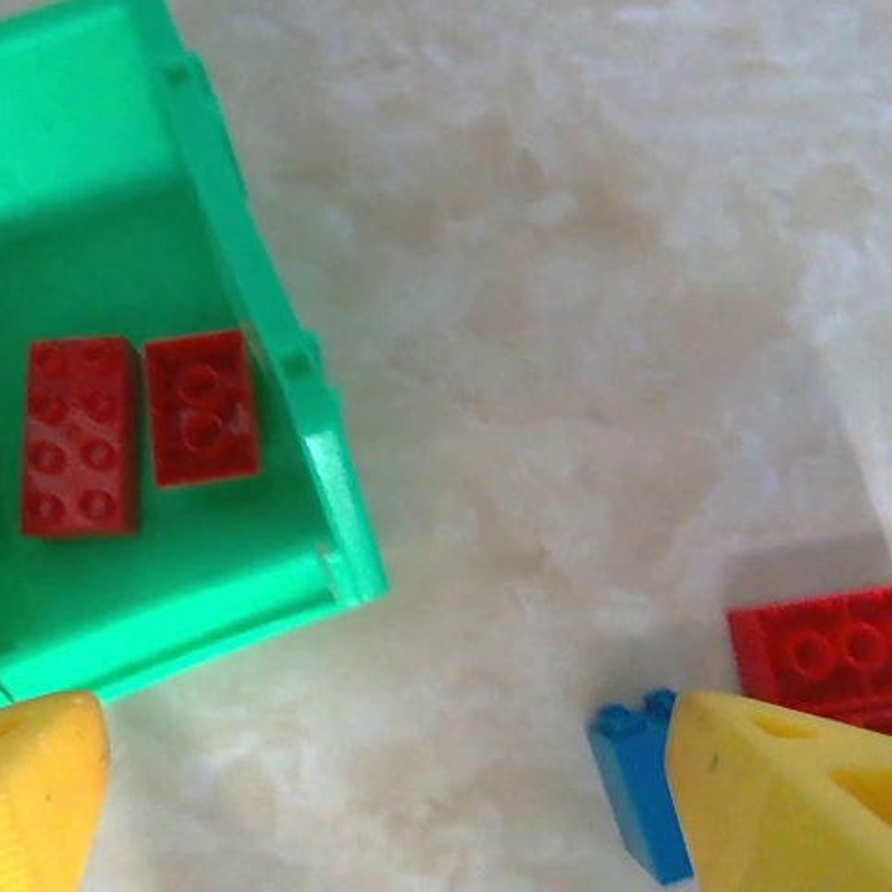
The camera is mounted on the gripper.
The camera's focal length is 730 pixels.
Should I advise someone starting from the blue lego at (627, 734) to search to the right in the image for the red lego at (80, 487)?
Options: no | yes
no
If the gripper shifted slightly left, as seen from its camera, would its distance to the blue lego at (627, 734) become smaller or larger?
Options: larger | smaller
larger
